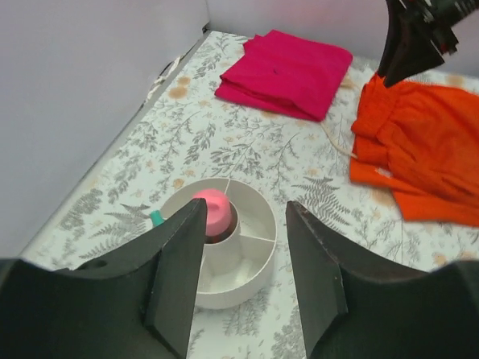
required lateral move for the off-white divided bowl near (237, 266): left
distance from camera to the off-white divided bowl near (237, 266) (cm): 40
